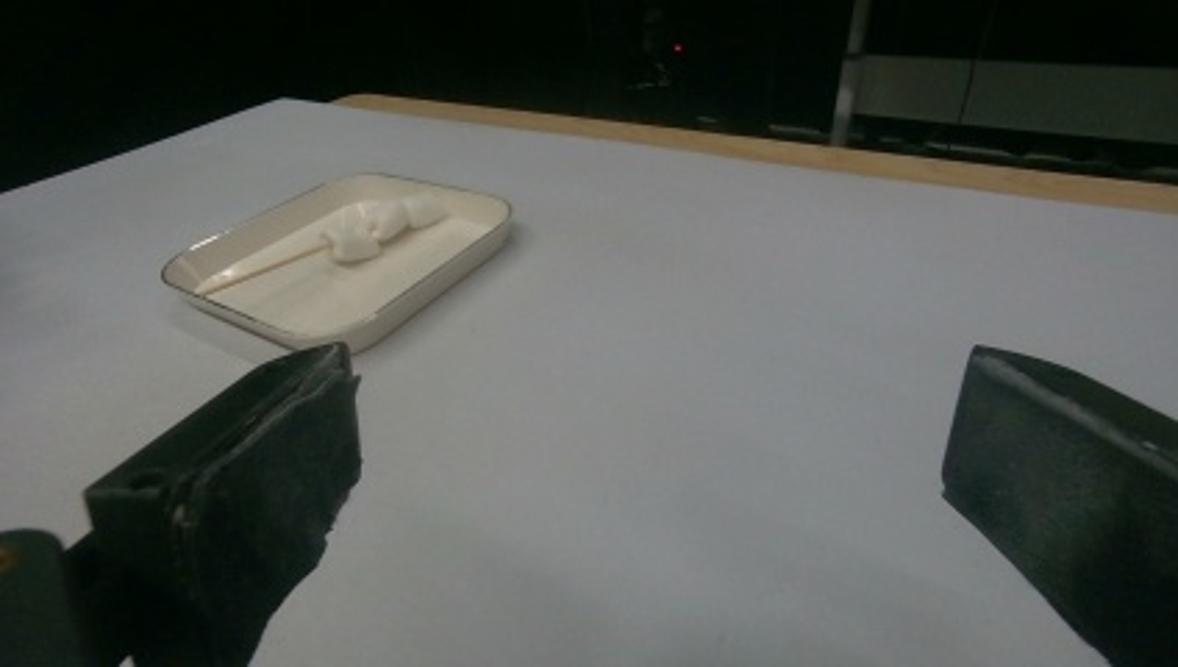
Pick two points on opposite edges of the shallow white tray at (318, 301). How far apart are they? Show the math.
Actual size ≈ 15.5 cm
Edge pixels: (229, 320), (488, 198)
Size in the image = √((488 - 229)² + (320 - 198)²) = 286 px
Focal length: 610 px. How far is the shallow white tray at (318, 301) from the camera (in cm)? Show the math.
Distance = focal length · actual size / size in the image = 610 · 15.5 / 286 = 33.1 cm
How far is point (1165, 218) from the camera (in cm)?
31.8
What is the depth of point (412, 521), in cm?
20.1
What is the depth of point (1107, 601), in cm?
6.6
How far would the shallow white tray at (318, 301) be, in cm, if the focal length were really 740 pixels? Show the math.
Distance = focal length · actual size / size in the image = 740 · 15.5 / 286 = 40.1 cm
